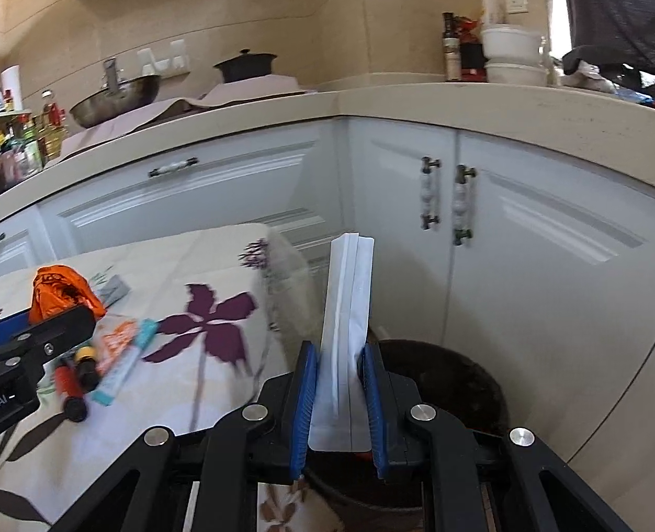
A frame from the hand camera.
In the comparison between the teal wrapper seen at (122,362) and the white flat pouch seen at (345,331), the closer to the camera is the white flat pouch.
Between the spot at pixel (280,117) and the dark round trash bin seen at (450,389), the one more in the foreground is the dark round trash bin seen at (450,389).
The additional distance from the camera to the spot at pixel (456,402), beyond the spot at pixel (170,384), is 208 mm.
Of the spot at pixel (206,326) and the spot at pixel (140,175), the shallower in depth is the spot at pixel (206,326).
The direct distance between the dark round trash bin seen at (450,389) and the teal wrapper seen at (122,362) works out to 417 mm.
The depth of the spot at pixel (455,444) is 62 mm.
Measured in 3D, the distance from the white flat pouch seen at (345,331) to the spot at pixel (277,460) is 62 mm.
